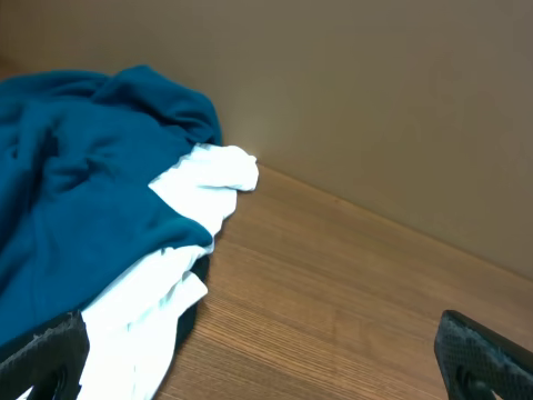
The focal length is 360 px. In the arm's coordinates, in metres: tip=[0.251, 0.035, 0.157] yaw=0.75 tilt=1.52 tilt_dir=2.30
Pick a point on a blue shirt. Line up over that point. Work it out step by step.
Blue shirt: at (20, 210)
Spot straight below the gripper: below the picture
Offset right in the picture ≈ -0.153 m
Offset up in the picture ≈ 0.173 m
Picture right, in the arm's axes = (cos(yaw), sin(yaw)) = (cos(0.75), sin(0.75)) = (0.732, 0.682)
Picture up, in the arm's axes = (-sin(yaw), cos(yaw)) = (-0.682, 0.732)
Move = offset right × picture right + offset up × picture up = -0.153 × (0.732, 0.682) + 0.173 × (-0.682, 0.732) = (-0.230, 0.022) m
Goal = tip + move = (0.251, 0.035) + (-0.230, 0.022) = (0.021, 0.057) m
Length of the move = √((-0.230)² + 0.022²) = 0.231 m
Already lined up (within 0.02 m)? 0.231 ≥ 0.02, so no
